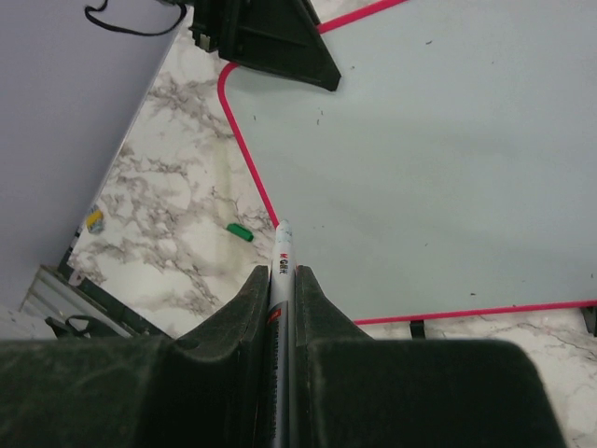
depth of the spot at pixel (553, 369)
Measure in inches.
I'd estimate 12.9 inches.
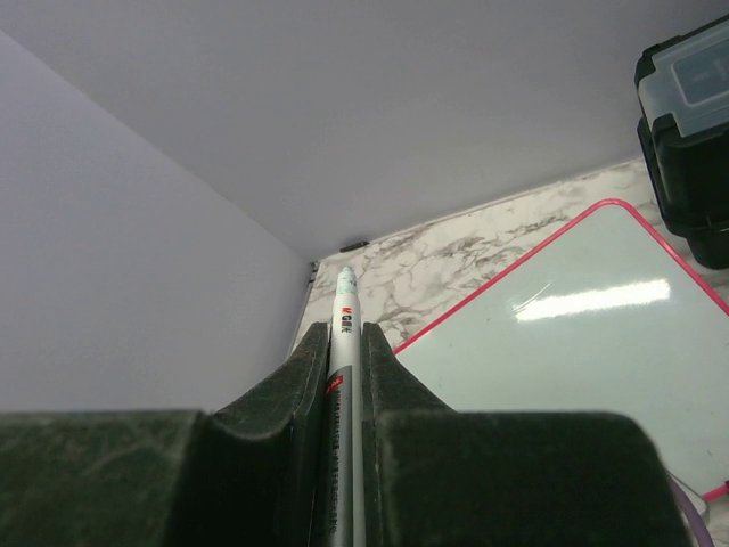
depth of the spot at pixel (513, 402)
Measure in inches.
I'd estimate 18.8 inches.
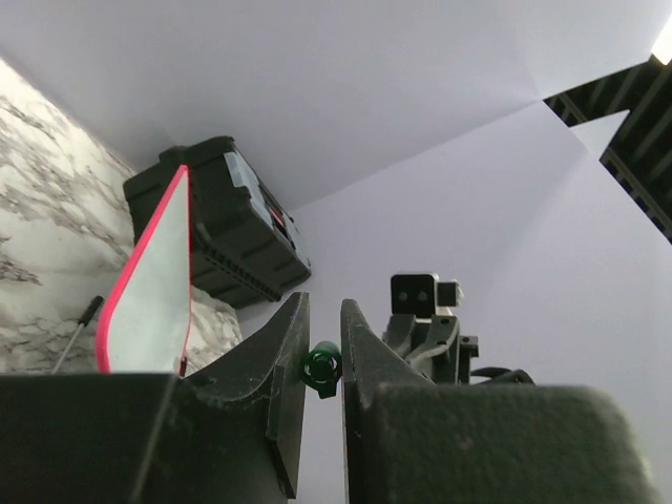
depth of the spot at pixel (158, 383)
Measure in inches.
I'd estimate 1.4 inches.
